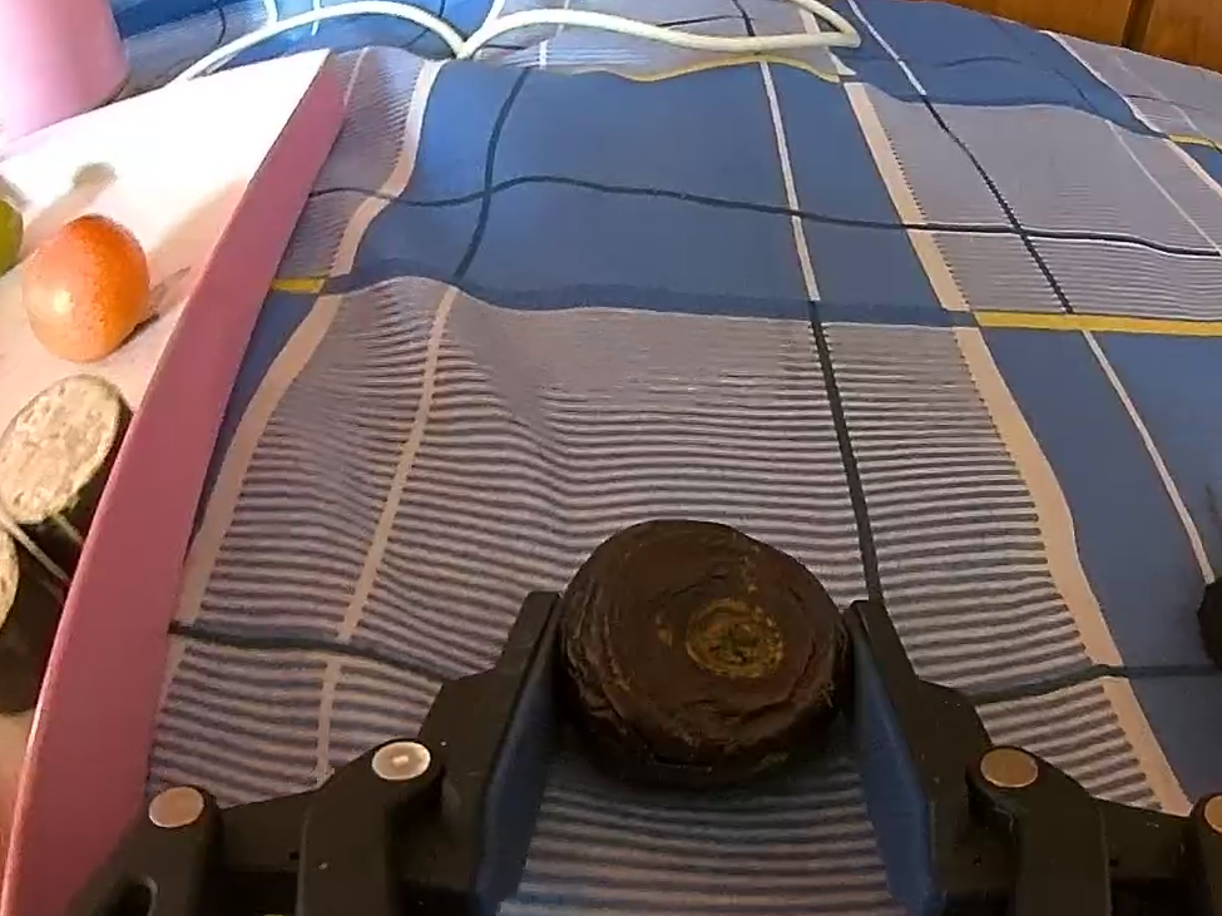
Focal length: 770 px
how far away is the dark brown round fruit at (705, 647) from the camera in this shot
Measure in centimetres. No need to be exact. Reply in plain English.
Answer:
The dark brown round fruit at (705, 647) sits about 10 centimetres away.
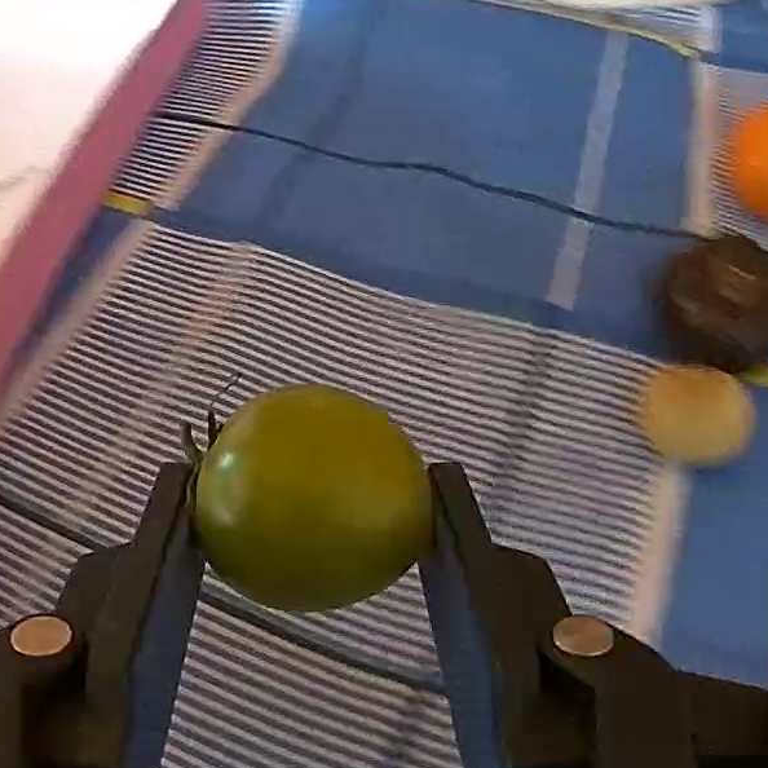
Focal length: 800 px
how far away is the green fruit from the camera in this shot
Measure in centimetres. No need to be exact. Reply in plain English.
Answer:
The green fruit sits about 10 centimetres away.
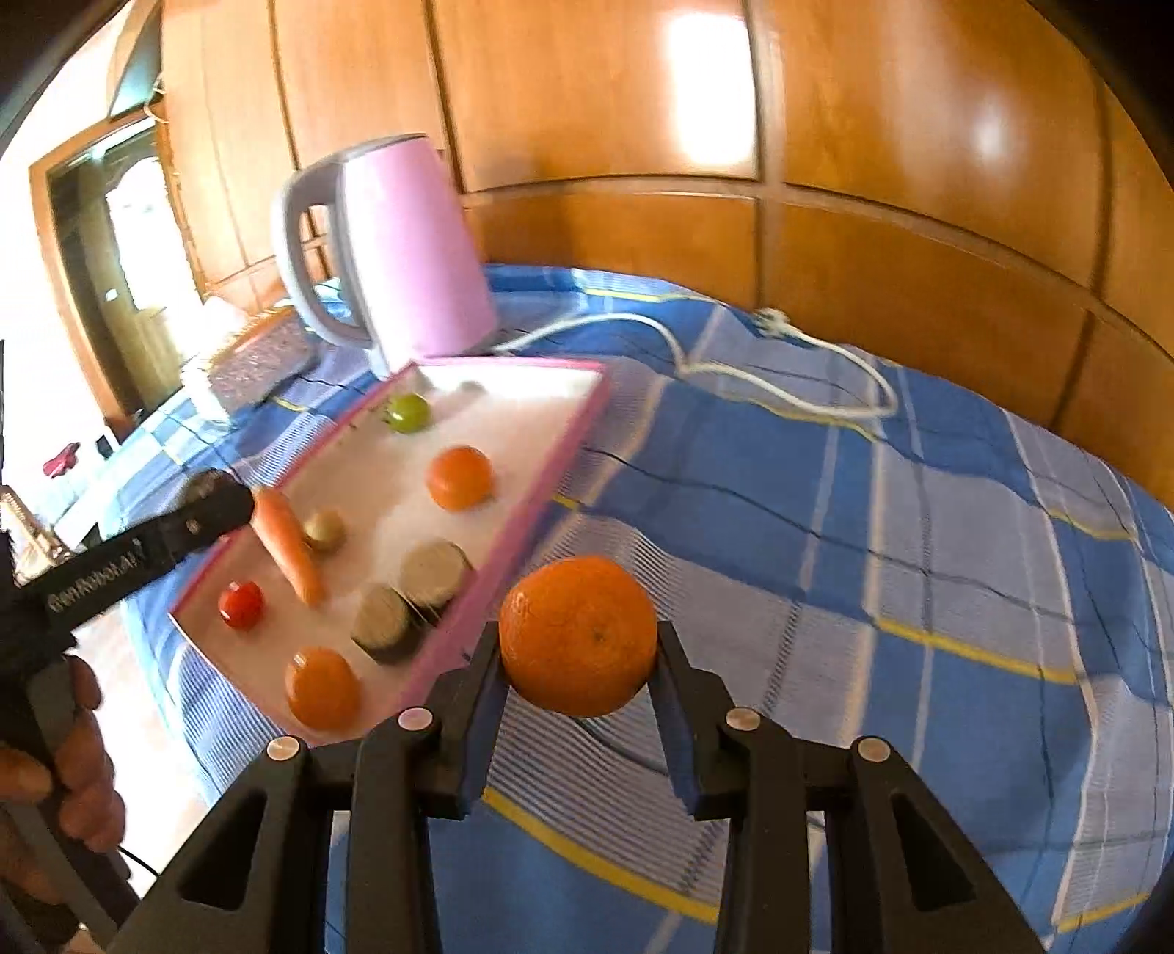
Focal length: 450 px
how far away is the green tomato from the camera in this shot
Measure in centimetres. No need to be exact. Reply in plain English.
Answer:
The green tomato sits about 31 centimetres away.
